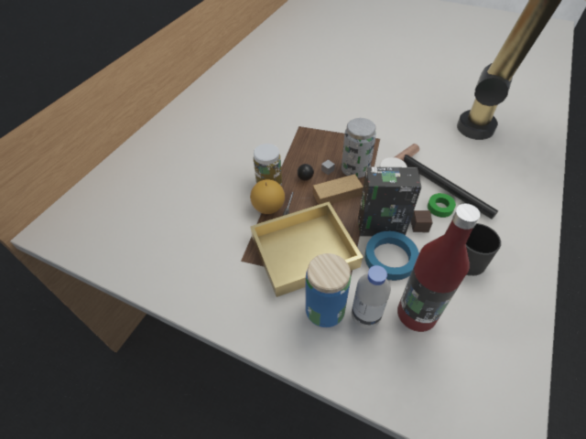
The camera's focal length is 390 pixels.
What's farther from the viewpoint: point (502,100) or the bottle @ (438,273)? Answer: Point (502,100) is further away.
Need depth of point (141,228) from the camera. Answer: 899 millimetres, roughly.
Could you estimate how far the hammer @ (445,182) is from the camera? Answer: Looks like 937 millimetres.
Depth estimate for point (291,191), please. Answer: Around 961 millimetres.
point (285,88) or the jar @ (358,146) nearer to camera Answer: The closer one is the jar @ (358,146).
